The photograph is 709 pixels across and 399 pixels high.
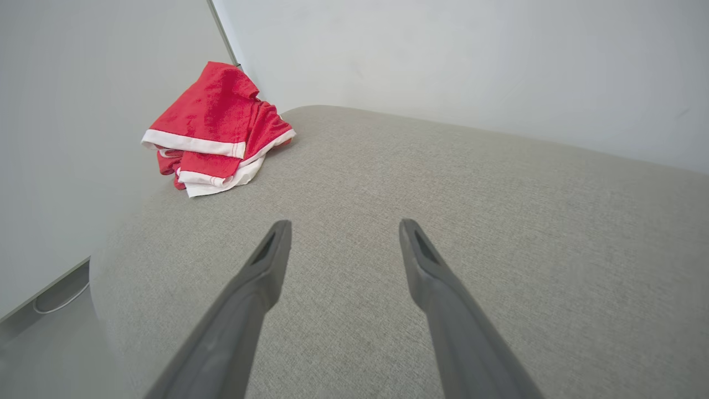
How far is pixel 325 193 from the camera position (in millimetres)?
305

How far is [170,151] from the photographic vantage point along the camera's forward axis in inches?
15.85

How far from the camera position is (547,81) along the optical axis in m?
0.407

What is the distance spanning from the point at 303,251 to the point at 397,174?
0.133 metres

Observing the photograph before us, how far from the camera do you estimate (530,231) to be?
0.216m

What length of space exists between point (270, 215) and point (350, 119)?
0.786 feet

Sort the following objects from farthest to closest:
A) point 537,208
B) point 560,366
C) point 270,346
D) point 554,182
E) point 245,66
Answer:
point 245,66, point 554,182, point 537,208, point 270,346, point 560,366

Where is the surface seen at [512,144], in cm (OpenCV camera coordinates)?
(19.5, -6.5, 32.7)

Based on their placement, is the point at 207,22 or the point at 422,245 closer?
the point at 422,245

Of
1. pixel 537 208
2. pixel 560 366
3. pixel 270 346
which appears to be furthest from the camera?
pixel 537 208

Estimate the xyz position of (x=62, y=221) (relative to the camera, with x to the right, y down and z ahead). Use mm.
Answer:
(-779, 65, 691)

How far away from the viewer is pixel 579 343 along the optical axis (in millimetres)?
154

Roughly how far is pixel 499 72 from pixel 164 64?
2.842 ft

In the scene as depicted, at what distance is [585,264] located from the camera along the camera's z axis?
187mm

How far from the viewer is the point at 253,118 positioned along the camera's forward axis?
40.1 centimetres

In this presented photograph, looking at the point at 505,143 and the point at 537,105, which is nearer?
the point at 505,143

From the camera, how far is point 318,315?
205mm

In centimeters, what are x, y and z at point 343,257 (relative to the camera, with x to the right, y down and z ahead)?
(-0.8, 5.2, 23.5)

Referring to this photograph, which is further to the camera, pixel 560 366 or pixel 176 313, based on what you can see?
pixel 176 313

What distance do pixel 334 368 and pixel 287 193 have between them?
0.196 m

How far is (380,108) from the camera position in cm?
65.6

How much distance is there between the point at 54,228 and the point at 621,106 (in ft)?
4.035

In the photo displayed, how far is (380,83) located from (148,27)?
0.659 meters
